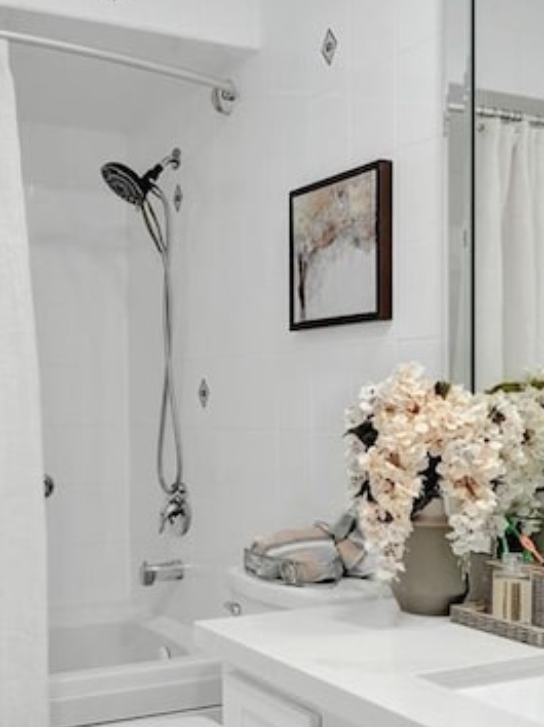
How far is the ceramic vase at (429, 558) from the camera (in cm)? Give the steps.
Edge pixels: (440, 501), (406, 613)
Physical span ≈ 21.0 cm
Span in pixels = sqrt((440 - 406)^2 + (613 - 501)^2) = 117 px
Focal length ≈ 960 px
Distance from the camera = focal length * physical span / span in pixels = 960 * 21.0 / 117 = 172.3 cm
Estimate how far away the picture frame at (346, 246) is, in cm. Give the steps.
Edge pixels: (343, 171), (342, 327)
Physical span ≈ 35.6 cm
Span in pixels = sqrt((343 - 342)^2 + (327 - 171)^2) = 156 px
Distance from the camera = focal length * physical span / span in pixels = 960 * 35.6 / 156 = 219.1 cm
